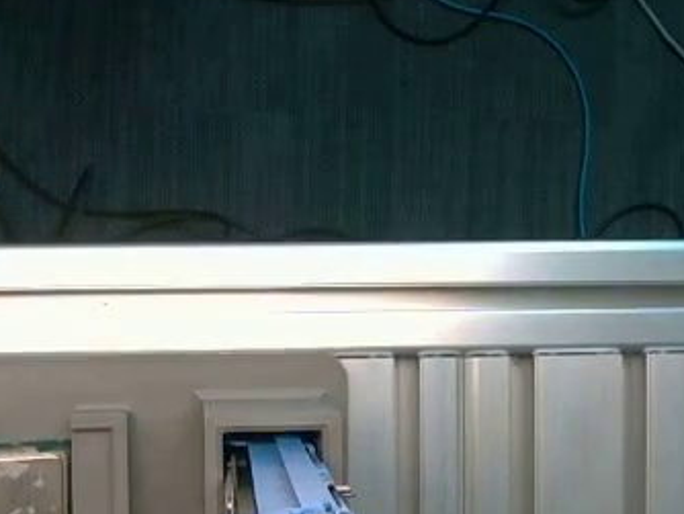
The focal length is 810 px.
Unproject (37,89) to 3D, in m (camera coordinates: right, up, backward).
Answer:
(-0.411, 0.227, -1.072)

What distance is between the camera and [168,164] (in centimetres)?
109.3

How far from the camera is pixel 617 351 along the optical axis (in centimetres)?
29.0

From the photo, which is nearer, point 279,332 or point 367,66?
point 279,332

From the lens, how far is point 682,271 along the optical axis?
0.962ft

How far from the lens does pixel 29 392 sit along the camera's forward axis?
0.806 ft

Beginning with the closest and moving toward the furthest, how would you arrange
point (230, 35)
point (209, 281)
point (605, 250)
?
point (209, 281) → point (605, 250) → point (230, 35)

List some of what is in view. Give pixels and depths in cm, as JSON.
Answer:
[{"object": "processor chip", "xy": [13, 498], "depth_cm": 23.6}, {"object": "holder plate", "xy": [150, 396], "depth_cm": 25.2}]

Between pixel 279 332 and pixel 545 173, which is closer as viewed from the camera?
pixel 279 332

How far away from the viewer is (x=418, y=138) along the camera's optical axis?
1.15m

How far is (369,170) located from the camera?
1.14 meters

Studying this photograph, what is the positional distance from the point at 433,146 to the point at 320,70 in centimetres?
18.7

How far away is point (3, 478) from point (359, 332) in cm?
12.4

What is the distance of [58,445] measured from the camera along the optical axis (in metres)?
0.24

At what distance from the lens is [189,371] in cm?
25.6

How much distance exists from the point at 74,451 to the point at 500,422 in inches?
5.60

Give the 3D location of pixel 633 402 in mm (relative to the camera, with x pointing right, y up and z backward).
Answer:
(100, -51, -290)

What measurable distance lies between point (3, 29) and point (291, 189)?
446 mm
